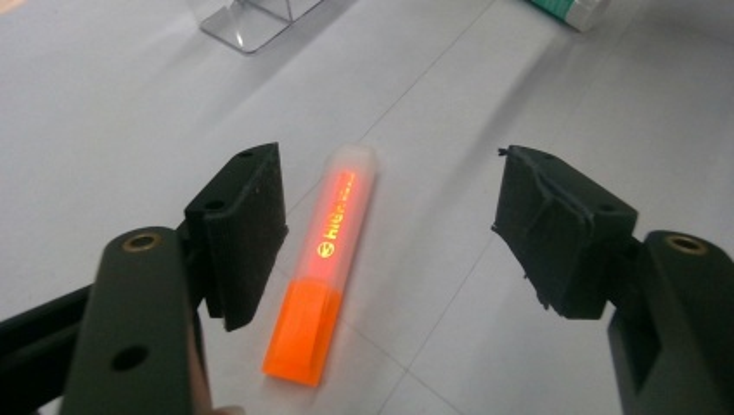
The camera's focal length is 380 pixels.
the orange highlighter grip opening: 23 mm
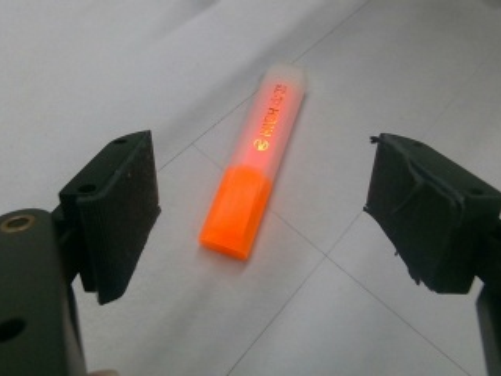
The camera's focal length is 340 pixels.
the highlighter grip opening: 22 mm
